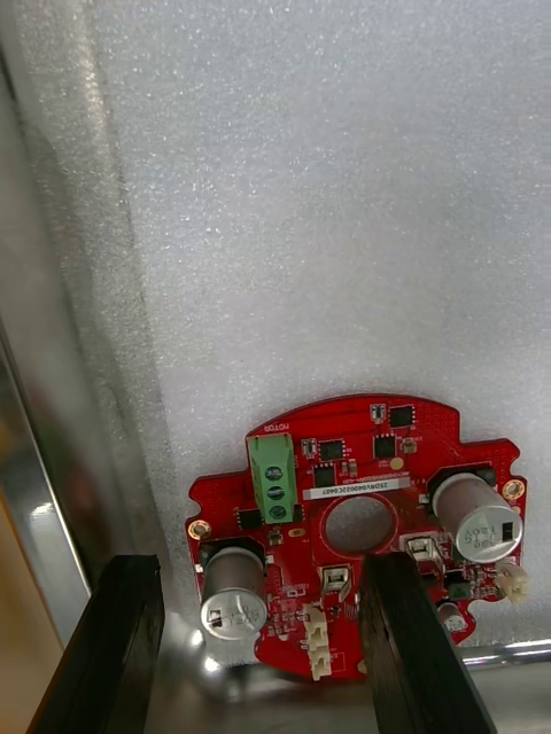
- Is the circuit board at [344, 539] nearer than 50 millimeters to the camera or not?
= No
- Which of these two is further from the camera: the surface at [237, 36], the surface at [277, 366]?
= surface at [277, 366]
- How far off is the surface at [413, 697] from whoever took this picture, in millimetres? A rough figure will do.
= 68
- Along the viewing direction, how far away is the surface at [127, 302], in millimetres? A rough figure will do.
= 99
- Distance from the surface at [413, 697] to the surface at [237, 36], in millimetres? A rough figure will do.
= 115
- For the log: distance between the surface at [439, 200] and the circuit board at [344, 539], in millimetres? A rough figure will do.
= 89
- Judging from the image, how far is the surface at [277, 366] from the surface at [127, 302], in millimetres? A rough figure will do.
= 37
